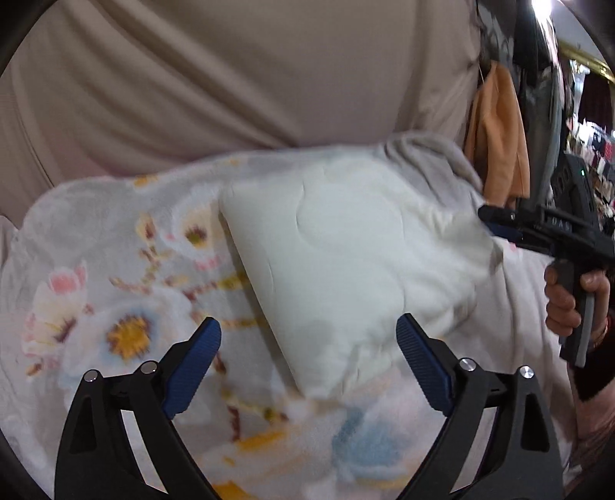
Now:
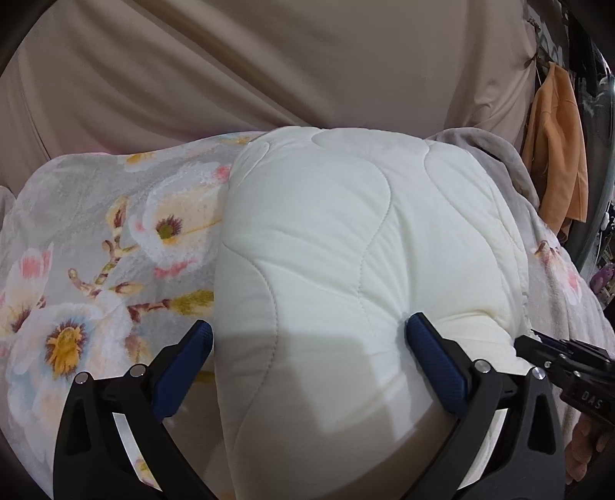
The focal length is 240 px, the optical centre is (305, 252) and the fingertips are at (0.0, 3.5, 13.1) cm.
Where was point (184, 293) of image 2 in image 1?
[226, 277]
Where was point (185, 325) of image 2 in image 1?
[233, 298]
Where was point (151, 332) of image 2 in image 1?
[209, 304]
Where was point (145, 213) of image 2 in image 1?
[173, 226]
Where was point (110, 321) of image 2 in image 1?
[170, 305]
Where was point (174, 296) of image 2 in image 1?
[218, 280]
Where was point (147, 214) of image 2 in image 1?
[174, 226]
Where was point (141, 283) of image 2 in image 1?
[187, 275]
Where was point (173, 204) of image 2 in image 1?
[196, 217]
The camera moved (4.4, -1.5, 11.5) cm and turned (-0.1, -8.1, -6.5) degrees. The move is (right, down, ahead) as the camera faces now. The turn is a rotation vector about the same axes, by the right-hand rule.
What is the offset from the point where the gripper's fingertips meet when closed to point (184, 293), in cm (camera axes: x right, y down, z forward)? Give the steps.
Same point in image 1: (226, 277)
Lens distortion: too large to triangulate
Depth by eye ≈ 19.2 cm
Right of the camera ≈ -10.8 cm
Down from the camera ≈ 3.6 cm
Offset = (right, down, depth) - fingertips = (-10.8, 3.6, 19.2) - (0.0, 3.5, 13.1) = (-10.8, 0.1, 6.1) cm
Would the fingertips close on that exact spot? no
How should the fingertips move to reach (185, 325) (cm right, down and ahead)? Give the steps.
Same point in image 1: (233, 298)
Lens distortion: too large to triangulate
Depth by eye ≈ 16.8 cm
Right of the camera ≈ -9.6 cm
Down from the camera ≈ 5.9 cm
Offset = (right, down, depth) - fingertips = (-9.6, 5.9, 16.8) - (0.0, 3.5, 13.1) = (-9.6, 2.4, 3.7) cm
Would the fingertips close on that exact spot? no
